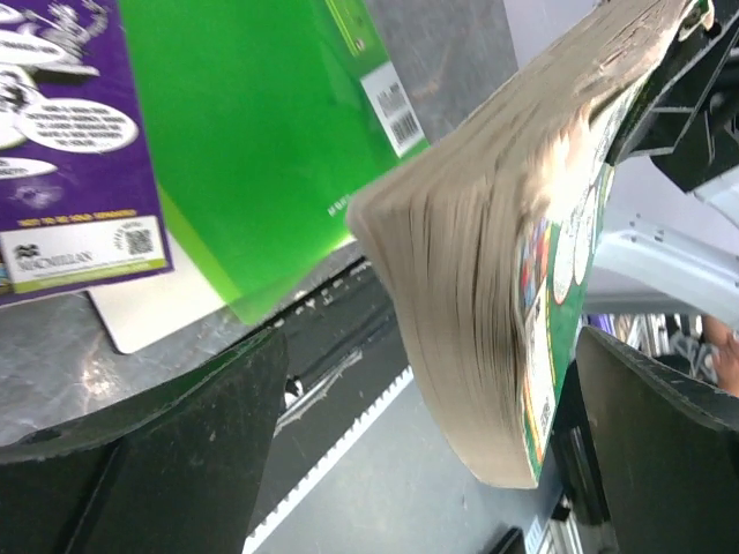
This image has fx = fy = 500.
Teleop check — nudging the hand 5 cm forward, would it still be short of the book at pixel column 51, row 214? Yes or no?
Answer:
yes
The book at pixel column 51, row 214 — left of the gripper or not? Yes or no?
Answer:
yes
